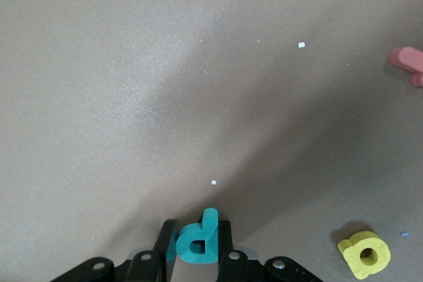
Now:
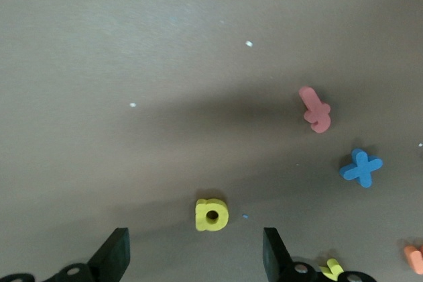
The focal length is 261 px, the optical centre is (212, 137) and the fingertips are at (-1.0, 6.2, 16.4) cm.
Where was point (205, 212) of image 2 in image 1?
[357, 255]
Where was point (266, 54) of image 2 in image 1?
[326, 43]
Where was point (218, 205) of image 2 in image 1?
[369, 240]
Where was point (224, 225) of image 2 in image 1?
[389, 258]
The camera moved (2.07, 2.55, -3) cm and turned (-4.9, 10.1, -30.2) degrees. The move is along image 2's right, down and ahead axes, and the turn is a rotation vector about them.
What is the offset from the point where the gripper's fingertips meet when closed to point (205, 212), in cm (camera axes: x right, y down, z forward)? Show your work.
Same point in image 1: (357, 255)
Lens distortion: small
With the camera's turn undone = (357, 255) rotated by (4.9, -10.1, 30.2) degrees = (235, 264)
Disparity in y = 264 − 212 = 52 px
Pixels from centre = 264 − 137 = 127 px
Depth = (focal length × move down − pixels from centre × move ahead) ÷ disparity = (261 × 2.55 − 127 × (-3)) ÷ 52 = (665.55 − (-381)) ÷ 52 = 1046.55 ÷ 52 = 20.1 cm
Right of the camera = (x − centre x) × depth ÷ focal length = (205 − 212) × 20.1 ÷ 261 = -0.5 cm
Down from the camera = (y − centre y) × depth ÷ focal length = (212 − 137) × 20.1 ÷ 261 = 5.8 cm
Offset = (right, down, depth) − fingertips = (-0.5, 5.8, 20.1) − (-1.0, 6.2, 16.4) = (0.5, -0.4, 3.7) cm
Between the fingers? no
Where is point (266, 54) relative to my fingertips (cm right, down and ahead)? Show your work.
Same point in image 1: (326, 43)
Lens distortion: small
With the camera's turn undone = (326, 43) rotated by (4.9, -10.1, 30.2) degrees = (313, 82)
Disparity in x = 313 − 266 = 47 px
Pixels from centre = 313 − 212 = 101 px
Depth = (focal length × move right − pixels from centre × move ahead) ÷ disparity = (261 × 2.07 − 101 × (-3)) ÷ 47 = (540.27 − (-303)) ÷ 47 = 843.27 ÷ 47 = 17.9 cm
Right of the camera = (x − centre x) × depth ÷ focal length = (266 − 212) × 17.9 ÷ 261 = 3.7 cm
Down from the camera = (y − centre y) × depth ÷ focal length = (54 − 137) × 17.9 ÷ 261 = -5.7 cm
Offset = (right, down, depth) − fingertips = (3.7, -5.7, 17.9) − (-1.0, 6.2, 16.4) = (4.7, -11.9, 1.5) cm
Between the fingers? no
